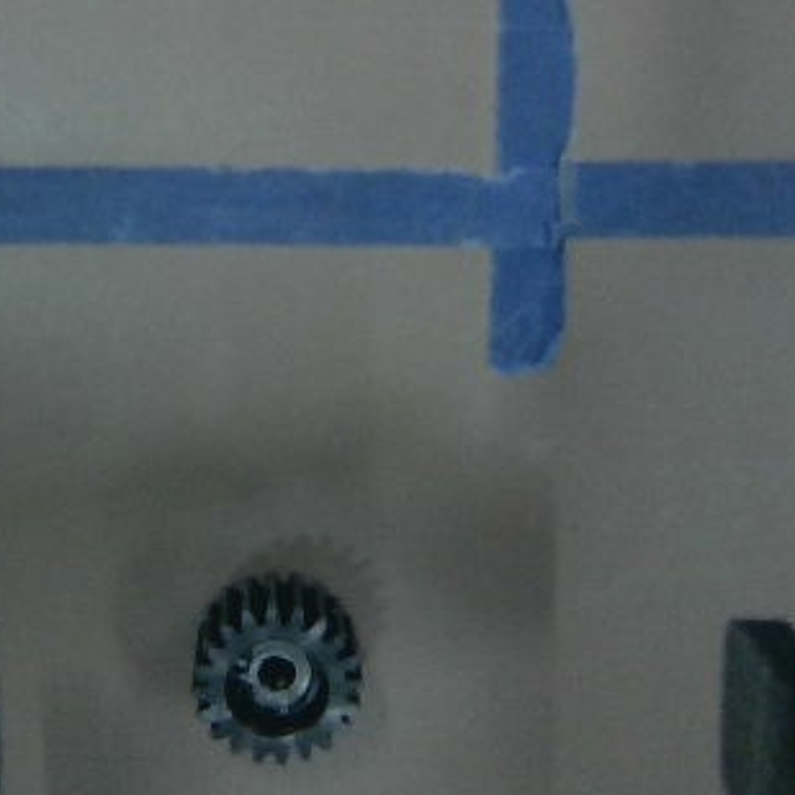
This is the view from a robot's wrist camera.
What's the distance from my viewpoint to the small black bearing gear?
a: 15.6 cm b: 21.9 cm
a
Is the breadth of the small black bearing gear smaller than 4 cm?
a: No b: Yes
b
